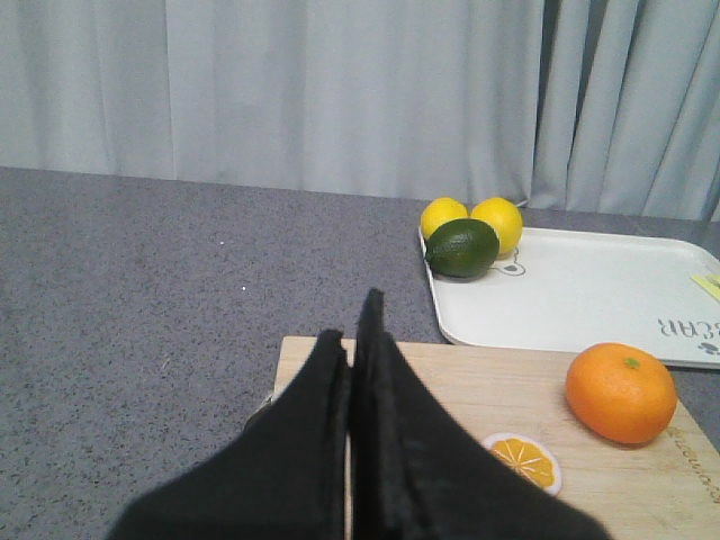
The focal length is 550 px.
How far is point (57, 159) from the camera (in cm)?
77.3
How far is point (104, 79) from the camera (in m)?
0.72
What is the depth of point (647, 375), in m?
0.40
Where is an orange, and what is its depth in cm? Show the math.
Location: (621, 393)
Opposite edges: (602, 434), (640, 349)
Size in the image = sqrt((640 - 602)**2 + (434 - 349)**2) = 93 px
Actual size ~ 7.0 cm
Distance from the camera = focal length * actual size / size in the image = 550 * 7.0 / 93 = 41.4 cm
